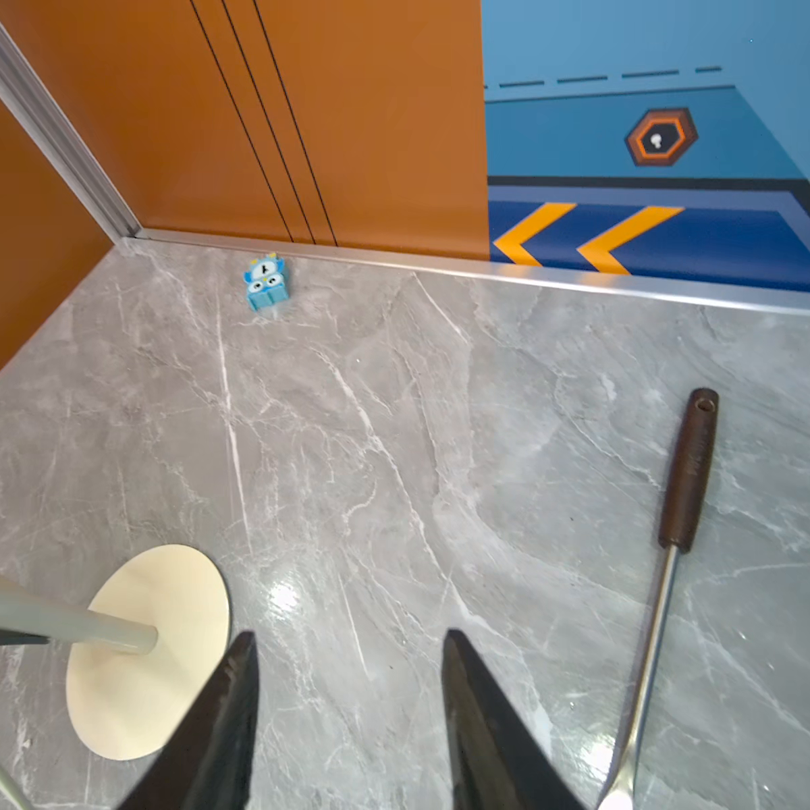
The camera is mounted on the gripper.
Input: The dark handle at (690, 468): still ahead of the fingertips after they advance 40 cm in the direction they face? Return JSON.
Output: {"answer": false}
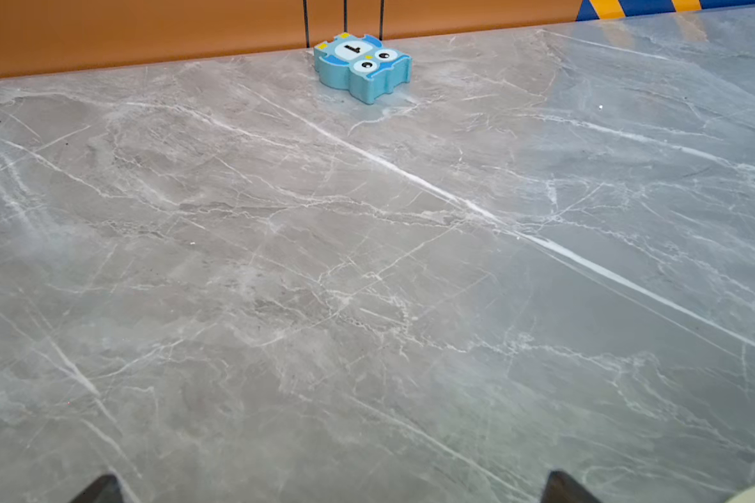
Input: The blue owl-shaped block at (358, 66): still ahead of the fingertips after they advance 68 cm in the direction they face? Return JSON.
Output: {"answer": false}
